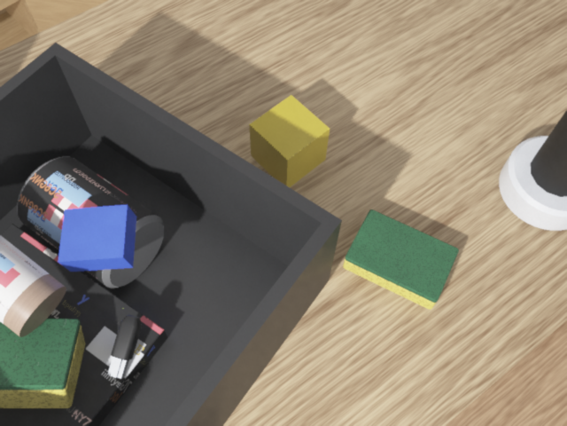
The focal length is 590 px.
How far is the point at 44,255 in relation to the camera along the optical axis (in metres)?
0.522

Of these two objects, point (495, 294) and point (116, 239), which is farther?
point (495, 294)

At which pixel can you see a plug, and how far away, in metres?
[124,345], 0.465 metres

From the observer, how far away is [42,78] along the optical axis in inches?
20.19

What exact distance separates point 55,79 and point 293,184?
9.49 inches

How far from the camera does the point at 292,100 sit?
57.4 centimetres

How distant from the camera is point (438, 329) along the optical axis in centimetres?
52.3

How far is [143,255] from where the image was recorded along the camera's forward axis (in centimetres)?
52.1

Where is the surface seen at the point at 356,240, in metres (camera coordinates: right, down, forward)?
(0.067, 0.025, 0.537)

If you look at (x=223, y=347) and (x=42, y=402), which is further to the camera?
(x=223, y=347)

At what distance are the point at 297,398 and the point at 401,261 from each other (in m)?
0.151

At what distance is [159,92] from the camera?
646 millimetres

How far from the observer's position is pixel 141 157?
0.572 metres

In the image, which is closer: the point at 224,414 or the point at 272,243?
the point at 224,414

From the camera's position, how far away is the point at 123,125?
53.7cm

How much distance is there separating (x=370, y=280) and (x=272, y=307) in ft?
0.527

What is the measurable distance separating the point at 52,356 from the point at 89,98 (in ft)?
0.769

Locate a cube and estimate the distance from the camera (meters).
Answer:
(289, 141), 0.551 meters

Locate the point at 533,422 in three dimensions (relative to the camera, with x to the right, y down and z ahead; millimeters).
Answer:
(484, 405, 1139)
